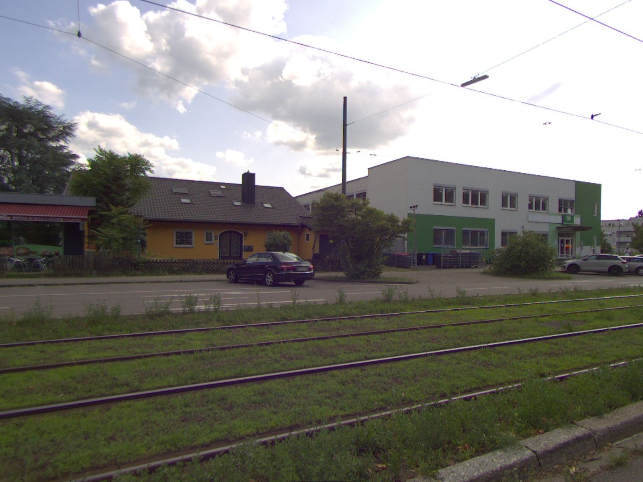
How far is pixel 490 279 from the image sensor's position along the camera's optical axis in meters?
20.3

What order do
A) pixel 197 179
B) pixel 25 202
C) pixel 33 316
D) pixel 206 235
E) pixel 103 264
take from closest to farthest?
pixel 33 316
pixel 103 264
pixel 25 202
pixel 206 235
pixel 197 179

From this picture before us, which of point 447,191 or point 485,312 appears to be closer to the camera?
point 485,312

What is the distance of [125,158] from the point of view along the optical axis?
24967 mm

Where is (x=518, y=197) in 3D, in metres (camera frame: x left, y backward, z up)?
(-20.74, -41.51, 4.38)

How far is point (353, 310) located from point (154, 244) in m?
23.2

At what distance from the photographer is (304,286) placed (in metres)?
15.1

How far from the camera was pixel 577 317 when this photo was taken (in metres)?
8.62

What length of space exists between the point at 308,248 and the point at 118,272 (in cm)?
1479

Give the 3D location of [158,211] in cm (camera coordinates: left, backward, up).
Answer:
(1155, -2810, 200)

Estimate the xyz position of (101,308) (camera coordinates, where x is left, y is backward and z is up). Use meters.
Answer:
(5.06, -9.10, -1.49)

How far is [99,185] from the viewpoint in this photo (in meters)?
23.3

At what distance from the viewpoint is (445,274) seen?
2404cm

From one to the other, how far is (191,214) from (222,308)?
2172cm

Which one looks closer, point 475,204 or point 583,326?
point 583,326

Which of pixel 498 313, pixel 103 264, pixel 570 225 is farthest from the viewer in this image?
pixel 570 225

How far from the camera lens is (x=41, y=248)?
23.0 metres

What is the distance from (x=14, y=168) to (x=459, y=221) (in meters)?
46.3

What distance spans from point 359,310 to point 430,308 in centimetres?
184

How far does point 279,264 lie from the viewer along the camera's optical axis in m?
16.3

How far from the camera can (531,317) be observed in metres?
8.50

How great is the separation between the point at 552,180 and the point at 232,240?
3584cm

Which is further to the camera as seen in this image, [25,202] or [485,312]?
[25,202]
